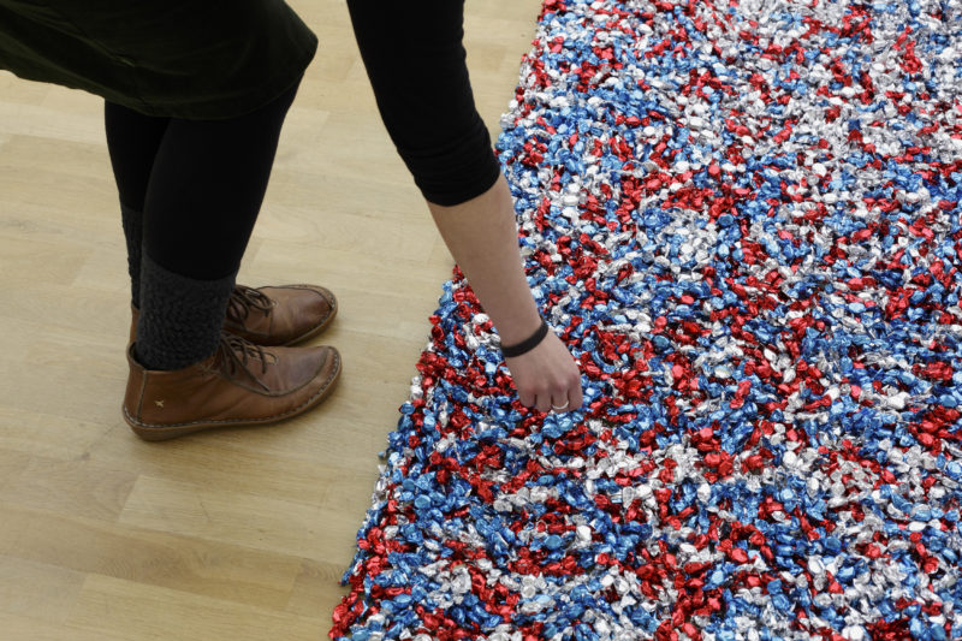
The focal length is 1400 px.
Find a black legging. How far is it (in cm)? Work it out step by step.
Pixel: (194, 183)
Endpoints: (184, 274), (201, 120)
Size in the image = sqrt((201 - 184)^2 + (274 - 120)^2) = 155 px
Physical size: about 16.2 cm
Depth = focal length * physical size / size in the image = 1400 * 16.2 / 155 = 146.3 cm
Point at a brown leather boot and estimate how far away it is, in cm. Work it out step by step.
Pixel: (227, 390)
Endpoints: (124, 407), (338, 368)
Size in the image = sqrt((338 - 124)^2 + (407 - 368)^2) = 218 px
Physical size: about 26.9 cm
Depth = focal length * physical size / size in the image = 1400 * 26.9 / 218 = 172.8 cm
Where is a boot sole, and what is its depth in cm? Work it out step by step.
Pixel: (202, 426)
Endpoints: (135, 433), (332, 390)
Size in the image = sqrt((332 - 135)^2 + (433 - 390)^2) = 202 px
Physical size: about 25.1 cm
Depth = focal length * physical size / size in the image = 1400 * 25.1 / 202 = 174.0 cm
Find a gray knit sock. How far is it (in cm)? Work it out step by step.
Pixel: (178, 316)
Endpoints: (160, 368), (193, 279)
Size in the image = sqrt((193 - 160)^2 + (368 - 279)^2) = 95 px
Physical size: about 10.7 cm
Depth = focal length * physical size / size in the image = 1400 * 10.7 / 95 = 157.7 cm
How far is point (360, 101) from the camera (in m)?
2.18
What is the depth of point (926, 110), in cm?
207.0
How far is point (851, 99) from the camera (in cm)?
209.6
